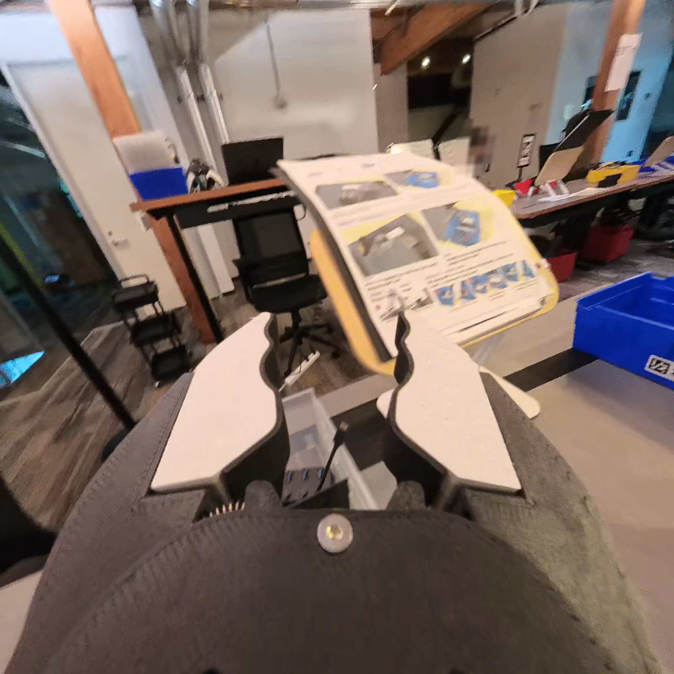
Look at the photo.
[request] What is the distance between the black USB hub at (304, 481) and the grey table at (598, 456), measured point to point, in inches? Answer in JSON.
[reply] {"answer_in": 15.4}
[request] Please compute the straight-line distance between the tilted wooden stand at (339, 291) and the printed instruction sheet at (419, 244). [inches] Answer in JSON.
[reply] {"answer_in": 5.6}
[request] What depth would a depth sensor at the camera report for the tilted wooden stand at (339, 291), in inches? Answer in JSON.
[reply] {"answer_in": 14.2}
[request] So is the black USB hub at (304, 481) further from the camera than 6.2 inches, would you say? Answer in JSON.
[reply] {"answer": true}
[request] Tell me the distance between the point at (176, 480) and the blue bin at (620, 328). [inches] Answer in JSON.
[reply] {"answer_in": 25.8}
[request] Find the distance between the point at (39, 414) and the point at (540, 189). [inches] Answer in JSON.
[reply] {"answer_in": 176.6}
